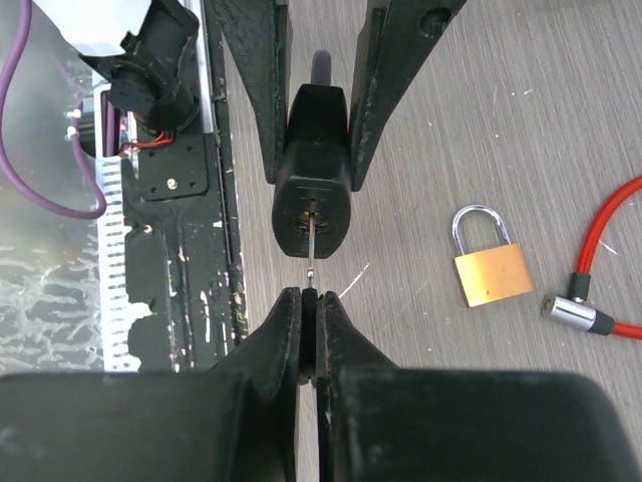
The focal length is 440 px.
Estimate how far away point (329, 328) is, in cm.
10.5
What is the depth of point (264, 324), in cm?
10.8
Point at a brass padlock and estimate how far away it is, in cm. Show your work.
Pixel: (492, 268)
Edges: (472, 205), (501, 298)
Size in the image = sqrt((501 - 472)**2 + (298 - 205)**2) = 97 px
Actual size ~ 10.0 cm
Distance = focal length * actual size / size in the image = 440 * 10.0 / 97 = 45.4 cm
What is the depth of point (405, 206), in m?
0.45
